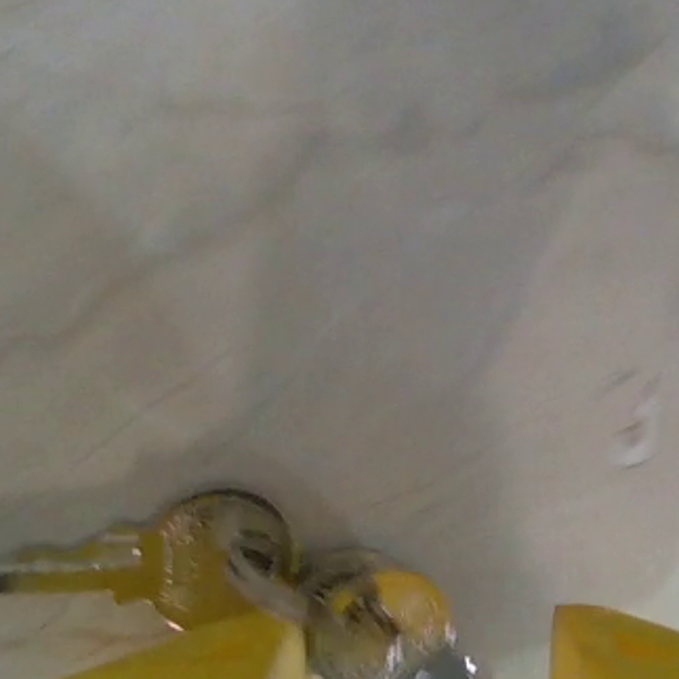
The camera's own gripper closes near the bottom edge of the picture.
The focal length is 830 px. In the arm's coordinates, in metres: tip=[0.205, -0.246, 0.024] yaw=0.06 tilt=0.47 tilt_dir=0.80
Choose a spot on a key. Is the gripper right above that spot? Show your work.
Key: at (371, 621)
Where the gripper would land: (428, 651)
Gap right in the picture ≈ -0.007 m
Gap up in the picture ≈ 0.005 m
Picture right, in the arm's axes = (cos(yaw), sin(yaw)) = (cos(0.06), sin(0.06)) = (0.998, 0.060)
Picture up, in the arm's axes = (-sin(yaw), cos(yaw)) = (-0.060, 0.998)
Move = gap right × picture right + gap up × picture up = -0.007 × (0.998, 0.060) + 0.005 × (-0.060, 0.998) = (-0.007, 0.005) m
Target = tip + move = (0.205, -0.246) + (-0.007, 0.005) = (0.198, -0.241) m
Distance to move = √((-0.007)² + 0.005²) = 0.009 m
Lined up (within 0.02 m)? 0.009 < 0.02, so yes
